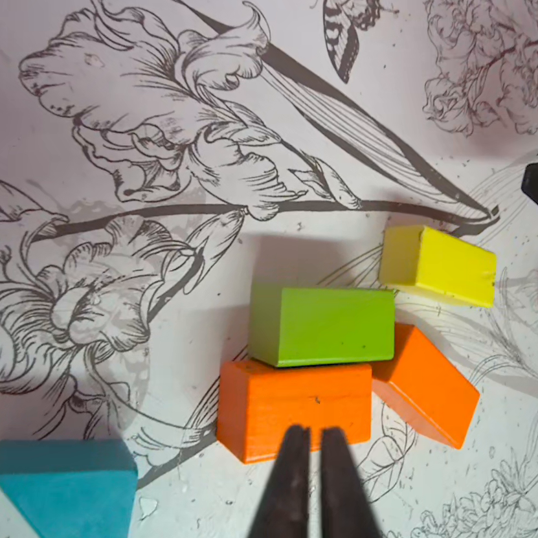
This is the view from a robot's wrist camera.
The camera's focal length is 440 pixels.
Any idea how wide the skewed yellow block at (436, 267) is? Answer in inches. 1.3 inches, roughly.
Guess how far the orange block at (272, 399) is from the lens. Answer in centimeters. Around 16.8 centimeters.
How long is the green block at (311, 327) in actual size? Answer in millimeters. Probably 66 millimeters.
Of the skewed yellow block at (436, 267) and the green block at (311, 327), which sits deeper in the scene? That's the skewed yellow block.
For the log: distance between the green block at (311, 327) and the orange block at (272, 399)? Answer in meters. I get 0.030 meters.
